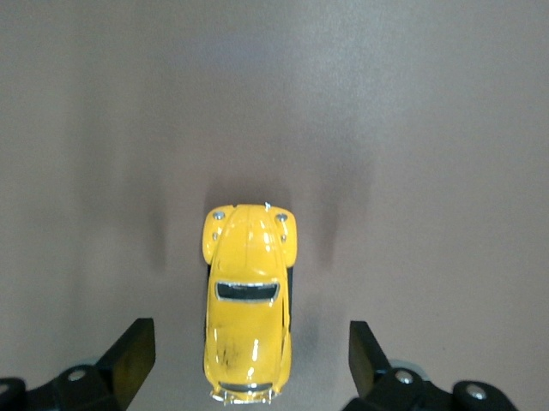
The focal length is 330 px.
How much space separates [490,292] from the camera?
7.43 inches

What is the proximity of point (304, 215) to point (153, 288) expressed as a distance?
0.09 meters

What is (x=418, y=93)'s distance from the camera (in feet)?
0.56

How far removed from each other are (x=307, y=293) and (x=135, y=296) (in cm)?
9.4

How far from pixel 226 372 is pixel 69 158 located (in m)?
0.13

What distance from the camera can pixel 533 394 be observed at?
0.654 feet

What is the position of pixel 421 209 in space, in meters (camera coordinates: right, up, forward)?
(0.079, -0.001, 0.180)

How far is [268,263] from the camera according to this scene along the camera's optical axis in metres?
0.15

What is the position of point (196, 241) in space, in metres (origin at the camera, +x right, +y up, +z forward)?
(-0.043, -0.019, 0.178)

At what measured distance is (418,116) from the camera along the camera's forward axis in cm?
17.2

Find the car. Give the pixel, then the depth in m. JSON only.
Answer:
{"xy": [248, 300], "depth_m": 0.147}

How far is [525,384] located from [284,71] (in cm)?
23.0

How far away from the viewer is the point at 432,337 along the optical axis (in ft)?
0.63

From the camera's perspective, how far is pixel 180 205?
17.4 cm

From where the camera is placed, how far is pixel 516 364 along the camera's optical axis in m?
0.20
